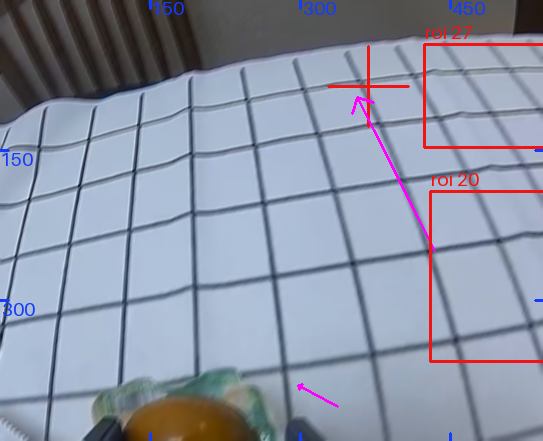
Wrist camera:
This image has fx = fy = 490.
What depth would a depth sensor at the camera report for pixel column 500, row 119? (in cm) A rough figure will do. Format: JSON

{"answer_cm": 28}

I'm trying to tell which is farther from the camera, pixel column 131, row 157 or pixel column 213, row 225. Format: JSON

{"answer": "pixel column 131, row 157"}

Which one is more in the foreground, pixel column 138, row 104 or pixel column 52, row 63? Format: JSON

{"answer": "pixel column 138, row 104"}

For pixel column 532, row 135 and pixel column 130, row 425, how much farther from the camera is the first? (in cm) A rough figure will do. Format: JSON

{"answer_cm": 15}

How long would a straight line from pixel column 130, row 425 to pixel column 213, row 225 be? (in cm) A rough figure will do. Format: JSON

{"answer_cm": 14}

